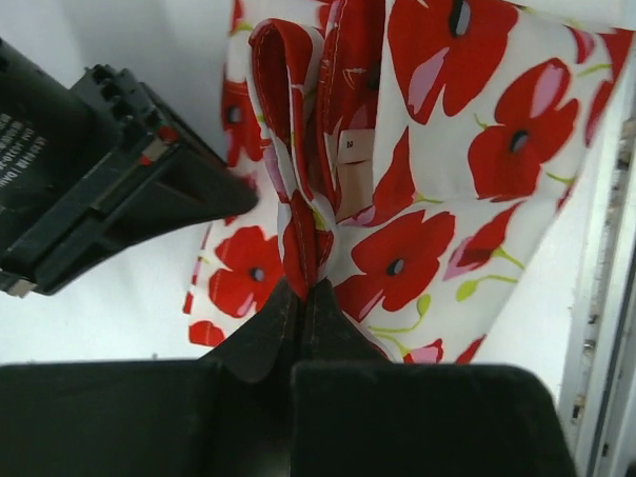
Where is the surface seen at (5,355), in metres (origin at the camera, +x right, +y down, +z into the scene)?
(-0.271, 0.101, 0.357)

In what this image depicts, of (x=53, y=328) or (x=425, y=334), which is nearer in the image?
(x=425, y=334)

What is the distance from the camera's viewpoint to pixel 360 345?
8.4 centimetres

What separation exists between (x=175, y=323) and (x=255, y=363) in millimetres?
265

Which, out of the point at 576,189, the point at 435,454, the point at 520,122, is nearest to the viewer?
the point at 435,454

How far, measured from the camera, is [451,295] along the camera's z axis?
0.751 feet

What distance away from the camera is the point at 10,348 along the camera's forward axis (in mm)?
352

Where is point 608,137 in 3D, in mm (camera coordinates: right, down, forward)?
(159, -55, 221)

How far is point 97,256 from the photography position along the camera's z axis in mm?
200

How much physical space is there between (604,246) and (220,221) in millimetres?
238

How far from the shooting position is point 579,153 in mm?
197

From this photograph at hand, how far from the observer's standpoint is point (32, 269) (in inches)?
7.18

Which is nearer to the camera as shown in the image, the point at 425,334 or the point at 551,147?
the point at 551,147

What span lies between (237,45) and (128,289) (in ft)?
0.630

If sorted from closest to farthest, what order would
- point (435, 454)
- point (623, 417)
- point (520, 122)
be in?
point (435, 454) → point (520, 122) → point (623, 417)

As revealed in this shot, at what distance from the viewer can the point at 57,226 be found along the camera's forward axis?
6.87 inches

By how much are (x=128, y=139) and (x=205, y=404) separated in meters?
0.158

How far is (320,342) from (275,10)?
19.2 centimetres

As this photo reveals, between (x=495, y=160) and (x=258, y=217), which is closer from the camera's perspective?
(x=495, y=160)

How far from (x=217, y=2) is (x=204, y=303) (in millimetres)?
188

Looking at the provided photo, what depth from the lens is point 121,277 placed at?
1.000 feet

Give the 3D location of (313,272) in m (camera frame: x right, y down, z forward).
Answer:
(-0.001, 0.011, 0.130)

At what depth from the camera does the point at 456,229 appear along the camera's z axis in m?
0.217
